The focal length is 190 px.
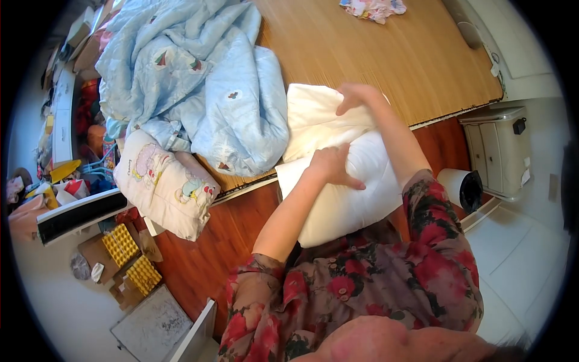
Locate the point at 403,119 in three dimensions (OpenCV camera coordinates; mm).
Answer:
(373, -232, 513)

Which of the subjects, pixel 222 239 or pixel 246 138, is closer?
pixel 246 138

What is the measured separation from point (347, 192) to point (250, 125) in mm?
280

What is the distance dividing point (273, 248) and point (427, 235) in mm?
261

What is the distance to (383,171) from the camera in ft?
1.291

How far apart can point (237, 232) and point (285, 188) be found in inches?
31.21

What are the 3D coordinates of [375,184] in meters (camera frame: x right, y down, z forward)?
(0.193, -0.008, 0.400)

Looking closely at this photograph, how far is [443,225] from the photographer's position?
0.206 m

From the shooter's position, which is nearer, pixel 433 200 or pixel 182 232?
pixel 433 200

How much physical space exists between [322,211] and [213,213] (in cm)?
93.6

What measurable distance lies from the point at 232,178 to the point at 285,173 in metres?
0.252

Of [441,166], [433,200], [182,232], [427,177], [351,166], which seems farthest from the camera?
[441,166]

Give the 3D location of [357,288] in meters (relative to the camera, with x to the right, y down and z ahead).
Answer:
(0.098, 0.150, 0.238)

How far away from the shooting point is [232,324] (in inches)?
8.65

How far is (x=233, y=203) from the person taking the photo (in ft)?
3.538

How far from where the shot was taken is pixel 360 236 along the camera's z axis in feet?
1.510

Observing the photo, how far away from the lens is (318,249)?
0.455 m

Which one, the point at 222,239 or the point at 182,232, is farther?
the point at 222,239

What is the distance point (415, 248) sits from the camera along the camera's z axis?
0.224 m

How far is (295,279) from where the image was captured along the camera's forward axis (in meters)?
0.290

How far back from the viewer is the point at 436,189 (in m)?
0.246

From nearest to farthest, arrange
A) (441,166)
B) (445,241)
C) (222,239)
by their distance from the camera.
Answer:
(445,241), (441,166), (222,239)

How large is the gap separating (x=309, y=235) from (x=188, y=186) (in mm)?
372
